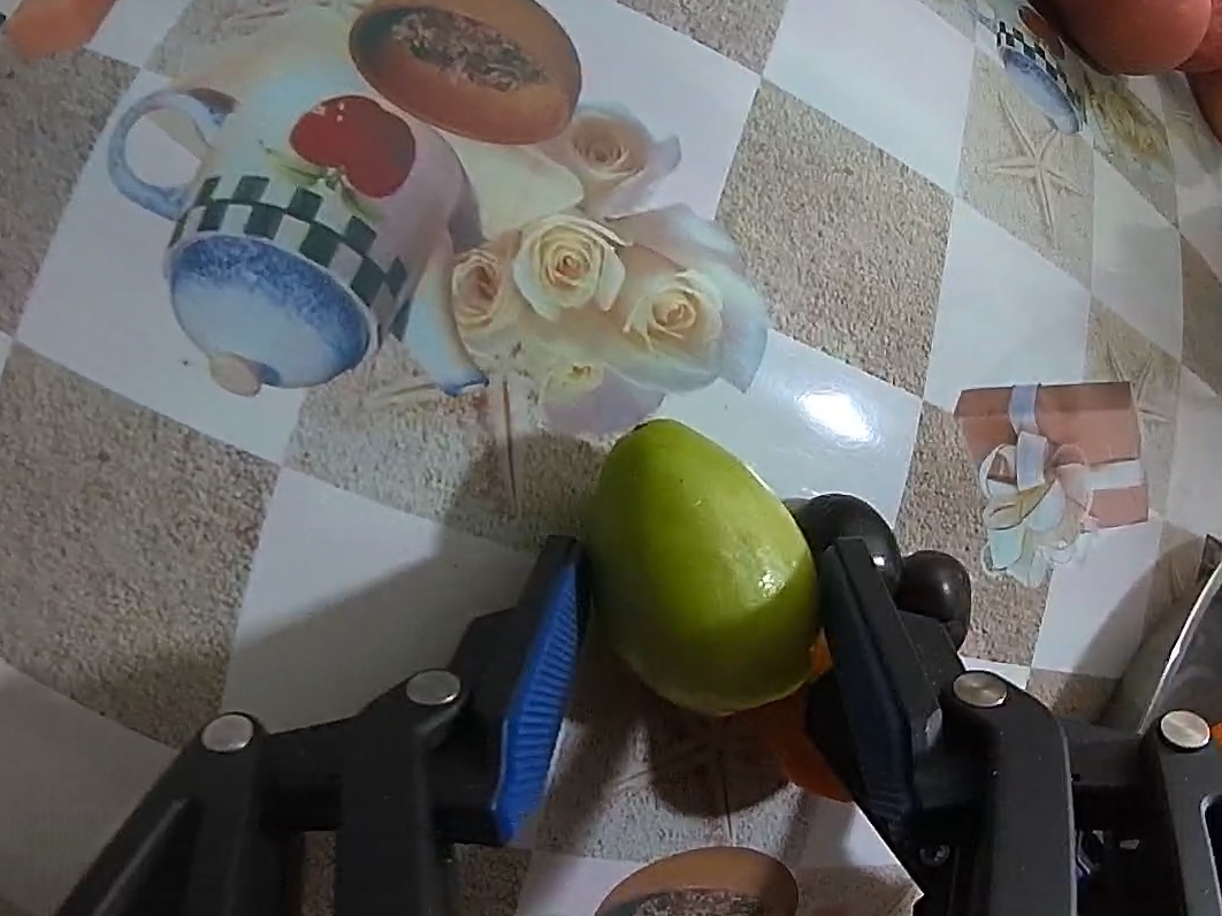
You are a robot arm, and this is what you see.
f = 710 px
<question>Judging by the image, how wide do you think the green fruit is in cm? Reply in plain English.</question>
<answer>3.6 centimeters or so.</answer>
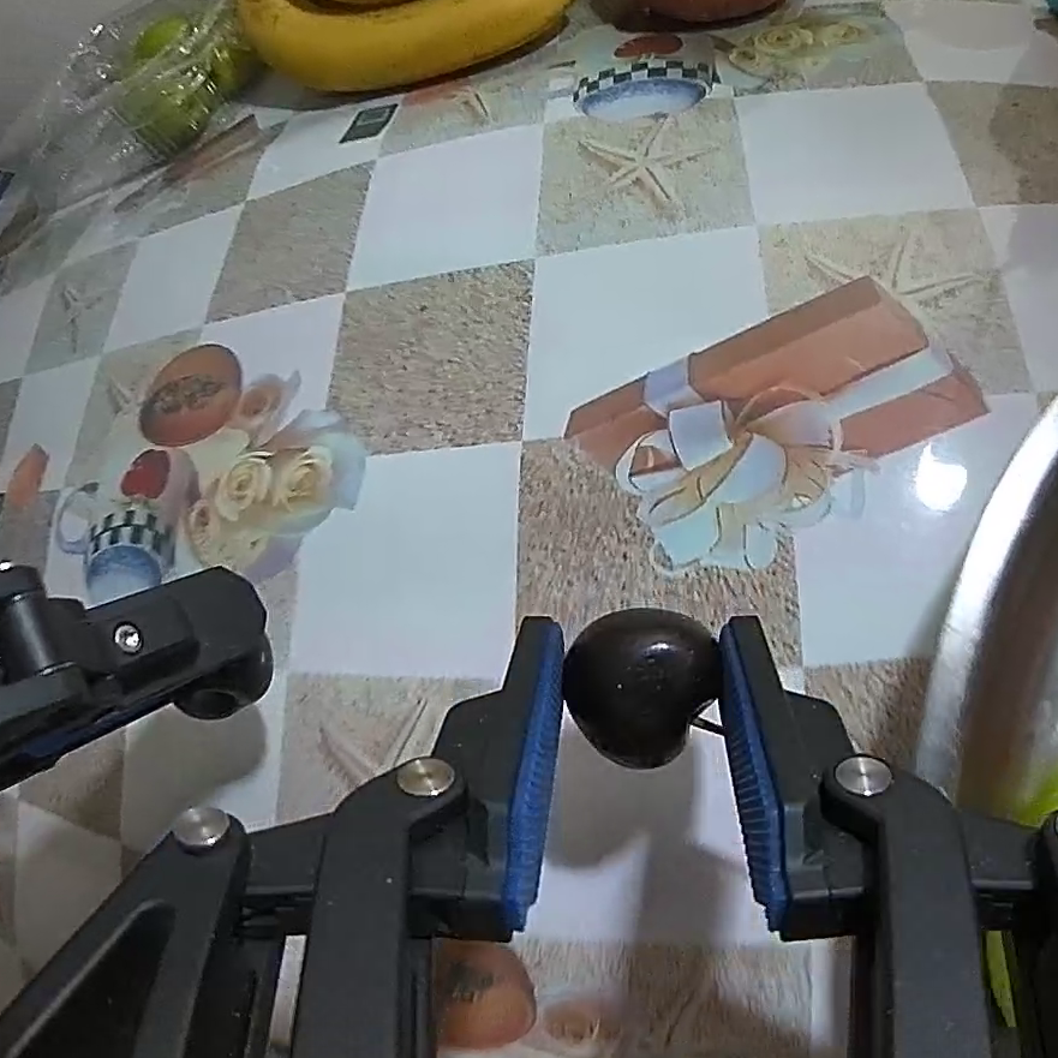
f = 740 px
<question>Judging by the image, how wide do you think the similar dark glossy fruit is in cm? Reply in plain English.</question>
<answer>2.4 centimeters or so.</answer>
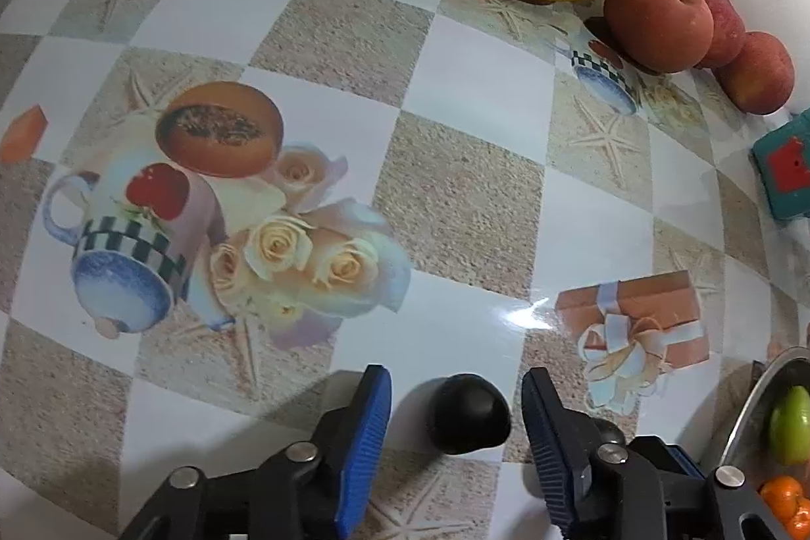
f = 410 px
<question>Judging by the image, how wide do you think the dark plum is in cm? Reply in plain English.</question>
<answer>2.6 centimeters or so.</answer>
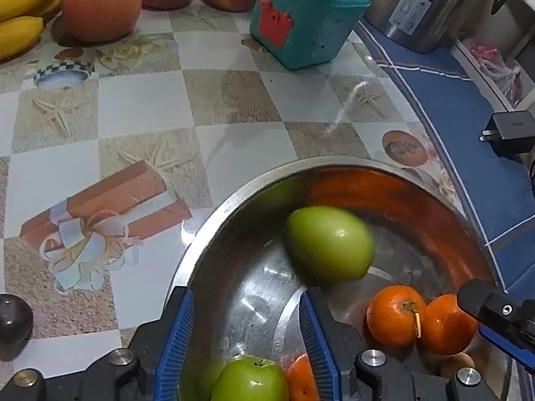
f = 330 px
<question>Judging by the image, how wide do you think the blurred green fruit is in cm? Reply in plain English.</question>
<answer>5.1 centimeters or so.</answer>
